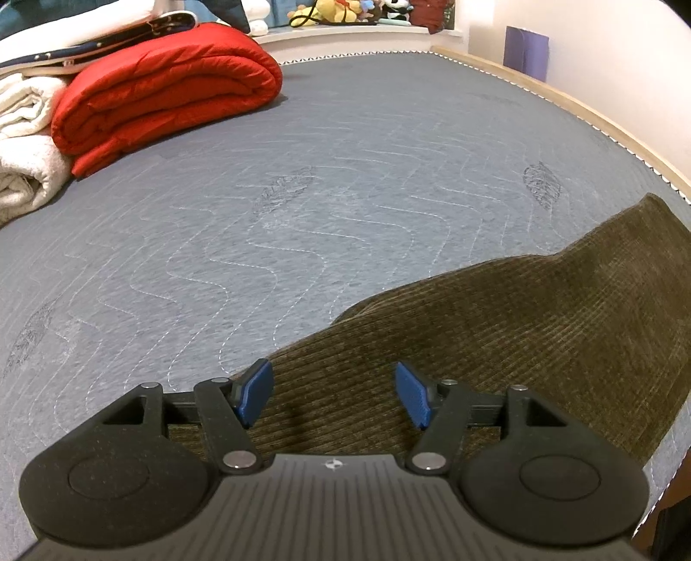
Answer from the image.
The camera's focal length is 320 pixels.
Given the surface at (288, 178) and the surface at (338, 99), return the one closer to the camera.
The surface at (288, 178) is closer to the camera.

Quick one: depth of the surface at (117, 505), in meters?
Depth: 0.037 m.

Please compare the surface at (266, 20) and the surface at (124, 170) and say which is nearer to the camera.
The closer one is the surface at (124, 170).

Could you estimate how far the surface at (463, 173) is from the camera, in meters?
The camera is 0.460 m from the surface at (463, 173).

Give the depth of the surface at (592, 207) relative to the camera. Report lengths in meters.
0.405 m, roughly.

